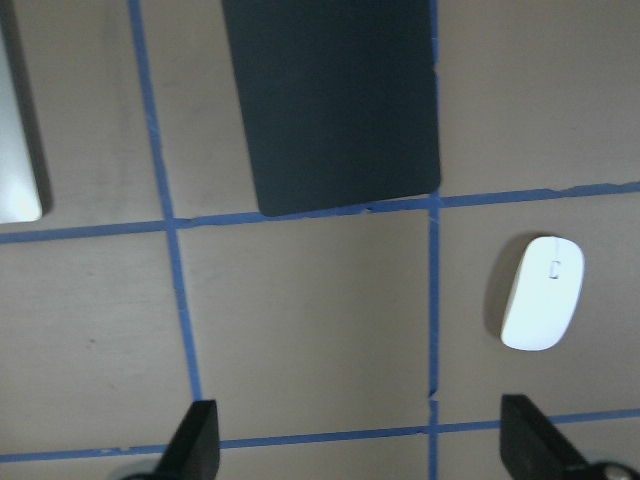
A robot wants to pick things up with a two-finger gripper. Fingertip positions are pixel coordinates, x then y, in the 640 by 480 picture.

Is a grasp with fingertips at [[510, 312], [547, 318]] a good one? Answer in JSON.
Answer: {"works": false, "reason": "too_narrow"}

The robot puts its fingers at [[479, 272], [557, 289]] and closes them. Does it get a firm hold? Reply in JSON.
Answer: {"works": false, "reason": "finger_hits_object"}

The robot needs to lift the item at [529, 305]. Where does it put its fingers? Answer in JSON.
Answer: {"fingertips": [[487, 306], [576, 312]]}

